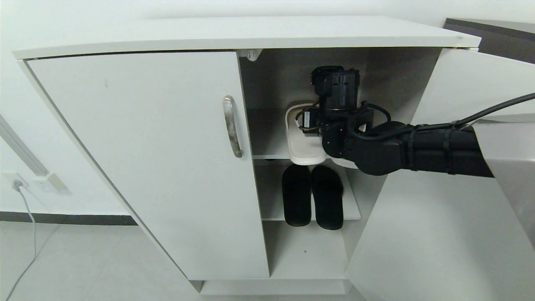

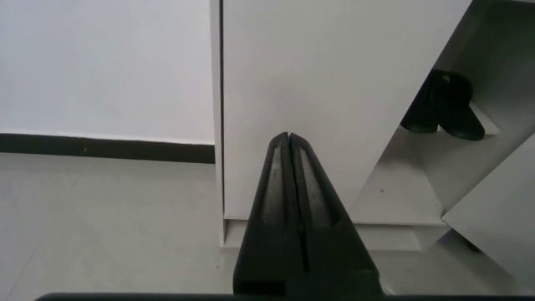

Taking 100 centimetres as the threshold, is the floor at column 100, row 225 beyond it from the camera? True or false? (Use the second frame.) False.
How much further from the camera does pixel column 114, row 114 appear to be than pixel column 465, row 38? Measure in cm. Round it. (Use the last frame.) 11 centimetres.
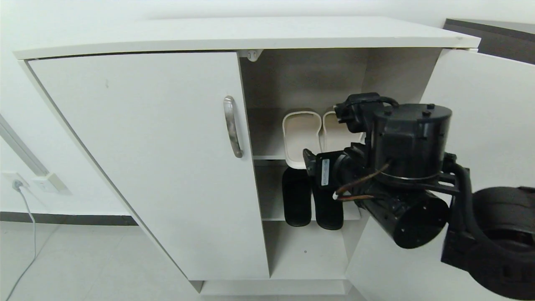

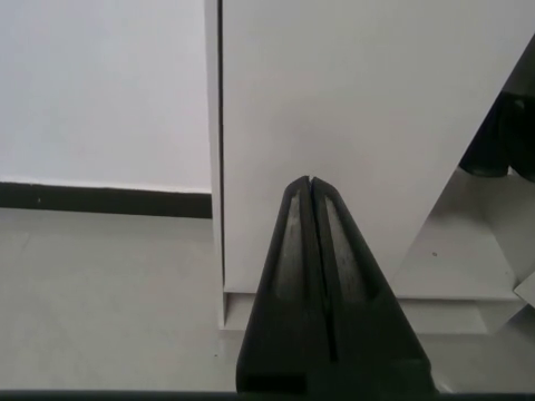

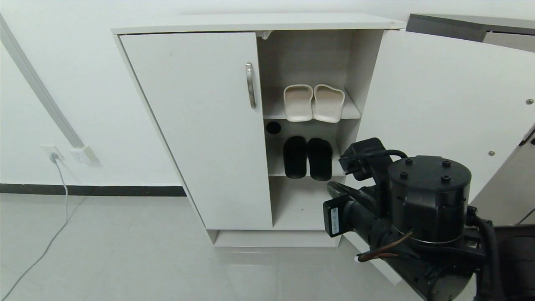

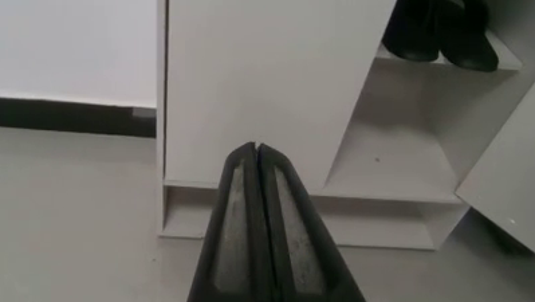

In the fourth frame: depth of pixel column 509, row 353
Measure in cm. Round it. 63 centimetres.
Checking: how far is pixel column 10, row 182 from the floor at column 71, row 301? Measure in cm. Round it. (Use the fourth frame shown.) 28 centimetres.
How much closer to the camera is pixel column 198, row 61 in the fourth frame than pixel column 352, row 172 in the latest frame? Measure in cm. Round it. 16 centimetres.
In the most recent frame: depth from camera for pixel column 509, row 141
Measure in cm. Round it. 63 centimetres.
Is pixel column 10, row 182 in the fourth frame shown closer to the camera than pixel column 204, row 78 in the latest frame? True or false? False.
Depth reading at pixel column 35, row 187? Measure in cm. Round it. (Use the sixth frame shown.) 74 centimetres.
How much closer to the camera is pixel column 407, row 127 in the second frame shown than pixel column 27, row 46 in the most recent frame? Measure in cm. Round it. 30 centimetres.
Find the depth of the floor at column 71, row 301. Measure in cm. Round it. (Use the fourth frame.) 63 centimetres.
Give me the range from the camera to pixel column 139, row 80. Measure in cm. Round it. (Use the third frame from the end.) 58 centimetres.
